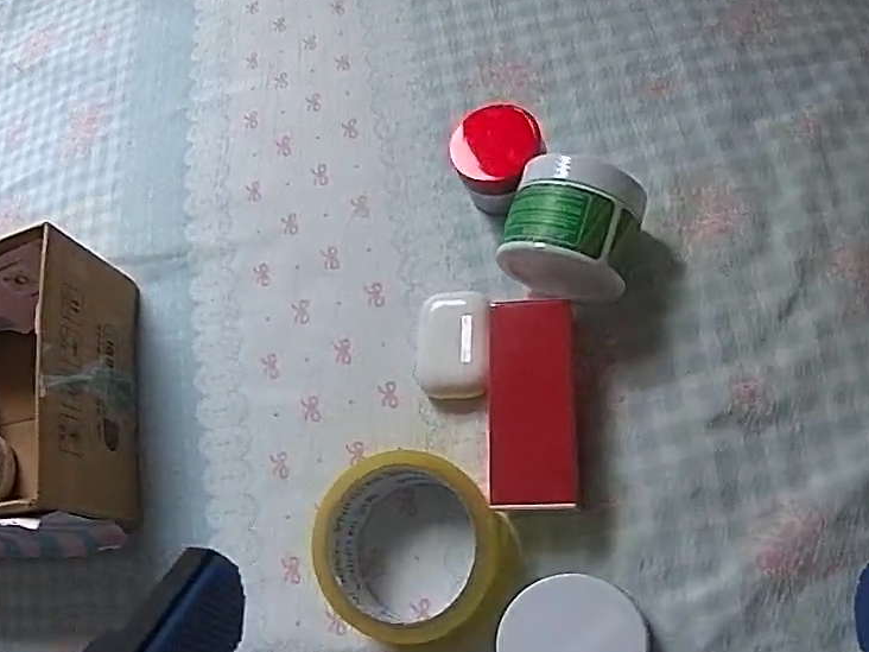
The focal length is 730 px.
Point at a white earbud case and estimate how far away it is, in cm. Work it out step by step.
Position in the image: (449, 345)
Edge pixels: (451, 401), (453, 294)
Span in the image = √((453 − 451)² + (401 − 294)²) = 107 px
Real span ≈ 5.8 cm
Depth = focal length × real span ÷ span in the image = 730 × 5.8 ÷ 107 = 39.6 cm
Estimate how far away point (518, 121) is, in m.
0.399
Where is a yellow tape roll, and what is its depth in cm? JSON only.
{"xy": [413, 559], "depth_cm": 37.6}
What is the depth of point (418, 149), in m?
0.447
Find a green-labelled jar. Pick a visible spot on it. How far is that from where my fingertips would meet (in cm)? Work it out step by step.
Where the fingertips would meet: at (549, 554), depth ≈ 12.9 cm
Green-labelled jar: at (571, 222), depth ≈ 34.7 cm
Forward = object depth − fingertip depth = 34.7 − 12.9 = 21.8 cm
Right of the fingertips ≈ 1.2 cm
Down from the fingertips ≈ -9.9 cm
Total distance = √(forward² + right² + down²) = √(21.8² + 1.2² + (-9.9)²) = 24.0 cm
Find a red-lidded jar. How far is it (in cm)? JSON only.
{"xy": [498, 151], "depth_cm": 39.6}
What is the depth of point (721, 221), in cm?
40.2
